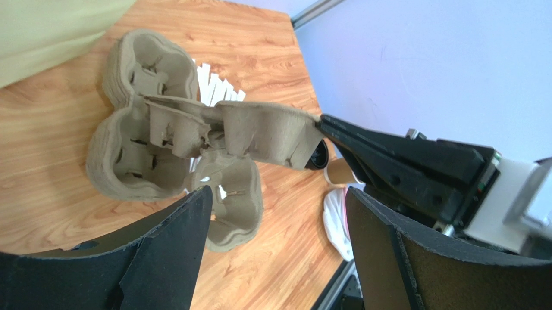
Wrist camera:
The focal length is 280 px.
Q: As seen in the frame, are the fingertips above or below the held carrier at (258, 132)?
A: In the frame, the fingertips are below the held carrier at (258, 132).
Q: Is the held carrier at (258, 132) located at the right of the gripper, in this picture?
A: No
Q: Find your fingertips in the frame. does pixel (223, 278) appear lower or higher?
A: In the frame, pixel (223, 278) appears lower than the fingertips.
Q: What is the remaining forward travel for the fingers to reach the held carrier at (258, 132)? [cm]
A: 9.5 cm along the approach axis.
